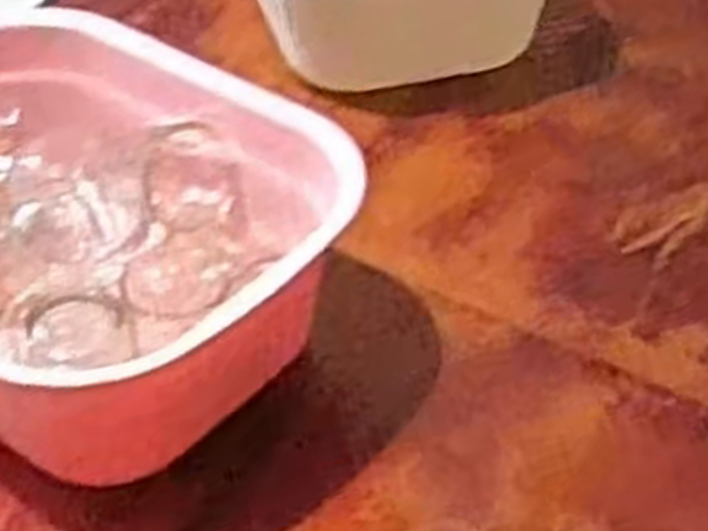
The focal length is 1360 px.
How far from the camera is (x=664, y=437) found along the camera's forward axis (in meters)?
0.69

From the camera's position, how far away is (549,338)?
750 millimetres

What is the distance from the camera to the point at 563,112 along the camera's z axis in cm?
88.3

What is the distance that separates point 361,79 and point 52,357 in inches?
13.78

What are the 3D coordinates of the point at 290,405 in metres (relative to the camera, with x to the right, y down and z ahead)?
(-0.033, 0.073, 0.714)

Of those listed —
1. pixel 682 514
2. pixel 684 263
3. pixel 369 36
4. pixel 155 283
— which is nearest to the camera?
pixel 682 514

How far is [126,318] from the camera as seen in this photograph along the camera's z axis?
0.65 metres

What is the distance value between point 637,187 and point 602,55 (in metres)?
0.15

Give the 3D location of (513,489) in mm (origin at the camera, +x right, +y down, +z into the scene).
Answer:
(77, 108, 666)

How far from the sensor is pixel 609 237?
0.81 meters

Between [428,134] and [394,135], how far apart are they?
0.072 feet

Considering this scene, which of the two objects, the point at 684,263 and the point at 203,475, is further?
the point at 684,263

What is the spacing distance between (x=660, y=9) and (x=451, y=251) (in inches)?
12.10

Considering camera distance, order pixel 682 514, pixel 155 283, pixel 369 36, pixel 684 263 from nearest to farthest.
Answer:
pixel 682 514
pixel 155 283
pixel 684 263
pixel 369 36

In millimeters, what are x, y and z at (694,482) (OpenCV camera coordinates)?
(164, 104, 667)

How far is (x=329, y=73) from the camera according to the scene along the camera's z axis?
0.92m

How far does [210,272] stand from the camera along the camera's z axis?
0.71 m

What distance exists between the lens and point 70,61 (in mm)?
768

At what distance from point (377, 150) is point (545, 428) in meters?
0.25

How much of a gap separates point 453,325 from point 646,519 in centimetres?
16.1

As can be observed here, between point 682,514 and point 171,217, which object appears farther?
point 171,217

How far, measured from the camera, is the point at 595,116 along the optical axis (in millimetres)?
885
